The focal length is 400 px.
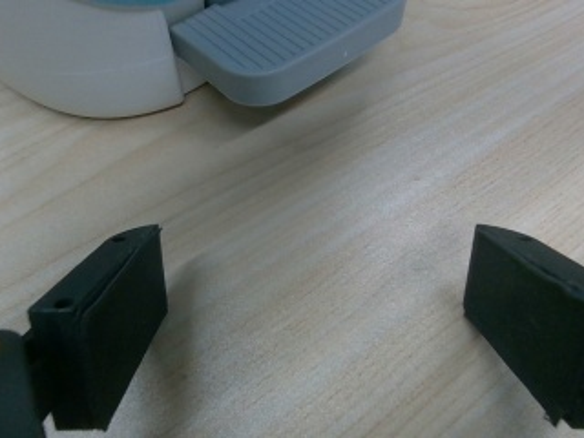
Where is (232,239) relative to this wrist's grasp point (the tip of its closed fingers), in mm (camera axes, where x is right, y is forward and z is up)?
(-25, 1, 1)

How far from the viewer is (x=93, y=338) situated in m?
0.061

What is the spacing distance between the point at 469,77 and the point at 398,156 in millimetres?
50

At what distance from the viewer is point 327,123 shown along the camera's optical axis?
138mm

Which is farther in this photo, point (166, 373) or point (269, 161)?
point (269, 161)

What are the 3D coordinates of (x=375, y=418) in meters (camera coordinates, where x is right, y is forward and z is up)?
(0.020, 0.093, -0.047)

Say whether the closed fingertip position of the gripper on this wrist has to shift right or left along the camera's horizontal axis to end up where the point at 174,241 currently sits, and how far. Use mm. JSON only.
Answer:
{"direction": "left", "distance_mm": 42}

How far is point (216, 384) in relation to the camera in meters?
0.096

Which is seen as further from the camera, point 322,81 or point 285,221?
point 322,81

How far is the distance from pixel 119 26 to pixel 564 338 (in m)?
0.130

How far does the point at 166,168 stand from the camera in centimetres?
12.7

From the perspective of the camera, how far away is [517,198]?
0.410 ft

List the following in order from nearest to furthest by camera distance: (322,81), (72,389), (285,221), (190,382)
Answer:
(72,389) < (190,382) < (285,221) < (322,81)

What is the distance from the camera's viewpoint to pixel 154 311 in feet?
0.274

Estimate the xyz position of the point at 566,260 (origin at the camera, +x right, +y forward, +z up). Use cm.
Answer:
(5.0, 7.3, -0.8)

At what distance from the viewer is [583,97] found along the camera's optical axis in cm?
14.8

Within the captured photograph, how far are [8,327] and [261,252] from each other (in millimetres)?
69

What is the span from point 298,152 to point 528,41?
0.112m

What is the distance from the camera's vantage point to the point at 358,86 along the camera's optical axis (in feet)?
0.482

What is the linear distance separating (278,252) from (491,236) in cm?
5.5

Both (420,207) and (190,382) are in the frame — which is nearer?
(190,382)

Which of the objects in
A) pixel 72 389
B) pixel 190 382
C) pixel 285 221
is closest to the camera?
pixel 72 389

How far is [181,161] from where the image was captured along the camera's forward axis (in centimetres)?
12.8

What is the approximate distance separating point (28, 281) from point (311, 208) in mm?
82

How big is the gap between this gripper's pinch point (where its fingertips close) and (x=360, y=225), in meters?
0.015

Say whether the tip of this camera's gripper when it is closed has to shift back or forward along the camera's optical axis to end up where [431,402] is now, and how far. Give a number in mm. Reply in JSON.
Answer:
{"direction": "back", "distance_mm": 18}

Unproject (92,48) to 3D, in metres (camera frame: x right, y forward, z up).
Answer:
(-0.059, 0.115, 0.050)
